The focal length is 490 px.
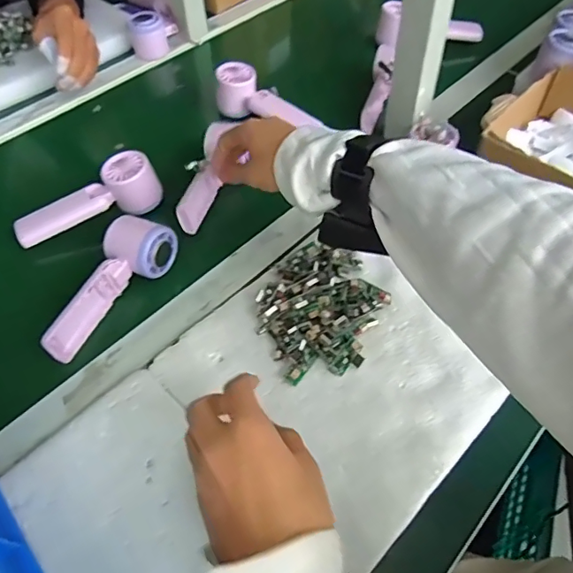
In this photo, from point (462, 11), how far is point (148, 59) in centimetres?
86.3

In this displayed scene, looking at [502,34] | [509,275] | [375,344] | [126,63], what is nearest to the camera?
[509,275]

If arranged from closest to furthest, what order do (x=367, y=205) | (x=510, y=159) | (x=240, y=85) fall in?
(x=367, y=205), (x=510, y=159), (x=240, y=85)

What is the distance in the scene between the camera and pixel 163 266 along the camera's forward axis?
0.526 meters

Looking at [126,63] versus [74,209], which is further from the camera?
[126,63]

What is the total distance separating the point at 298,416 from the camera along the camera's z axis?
41.6 cm

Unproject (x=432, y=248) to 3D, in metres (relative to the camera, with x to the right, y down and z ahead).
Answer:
(0.101, -0.026, 0.339)

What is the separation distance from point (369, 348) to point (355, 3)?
88.9 centimetres

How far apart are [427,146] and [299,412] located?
0.772 ft

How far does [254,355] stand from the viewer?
455mm

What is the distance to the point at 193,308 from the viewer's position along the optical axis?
487 millimetres

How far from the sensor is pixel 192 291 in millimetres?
495

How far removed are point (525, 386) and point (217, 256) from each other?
1.426ft

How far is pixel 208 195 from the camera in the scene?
1.948 feet

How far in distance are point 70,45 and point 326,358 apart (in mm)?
538

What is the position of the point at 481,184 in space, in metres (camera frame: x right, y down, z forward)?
(0.125, -0.065, 0.315)

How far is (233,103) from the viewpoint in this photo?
0.692 m

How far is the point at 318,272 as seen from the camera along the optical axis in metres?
0.493

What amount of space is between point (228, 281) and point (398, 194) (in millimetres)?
220

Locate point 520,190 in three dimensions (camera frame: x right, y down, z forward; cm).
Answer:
(14.4, -5.9, 30.3)

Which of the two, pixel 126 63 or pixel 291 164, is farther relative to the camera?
pixel 126 63

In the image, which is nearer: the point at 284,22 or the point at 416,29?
the point at 416,29

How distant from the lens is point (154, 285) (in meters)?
0.601
